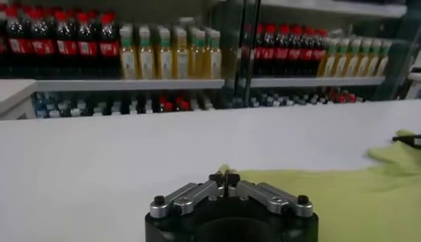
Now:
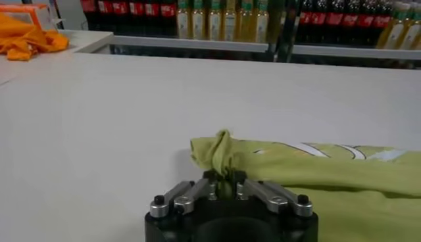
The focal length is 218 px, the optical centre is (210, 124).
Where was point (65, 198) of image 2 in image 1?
out of view
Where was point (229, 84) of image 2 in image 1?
[229, 148]
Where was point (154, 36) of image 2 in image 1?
[93, 78]
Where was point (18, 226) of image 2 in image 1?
out of view
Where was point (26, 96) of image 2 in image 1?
out of view
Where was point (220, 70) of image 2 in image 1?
[206, 126]
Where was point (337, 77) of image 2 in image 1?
[334, 120]
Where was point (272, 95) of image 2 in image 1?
[288, 157]
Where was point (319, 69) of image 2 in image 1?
[309, 111]
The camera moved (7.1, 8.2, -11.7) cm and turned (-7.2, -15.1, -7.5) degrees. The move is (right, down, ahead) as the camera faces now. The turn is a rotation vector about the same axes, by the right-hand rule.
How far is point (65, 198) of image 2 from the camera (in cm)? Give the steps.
In image 1: out of view, so can't triangulate
Depth by eye ≈ 20.9 cm
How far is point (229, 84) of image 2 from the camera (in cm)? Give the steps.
In image 1: (229, 148)
Lens distortion: small
With the camera's turn undone = (229, 148) rotated by (7.2, 15.1, 7.5) degrees = (288, 127)
Disparity in x = 288 − 229 = 59 px
Pixels from centre = 288 − 210 = 78 px
Depth = (focal length × move right − pixels from centre × move ahead) / disparity = (218 × 7.1 − 78 × (-11.7)) / 59 = (1547.8 − (-912.6)) / 59 = 2460.4 / 59 = 41.7 cm
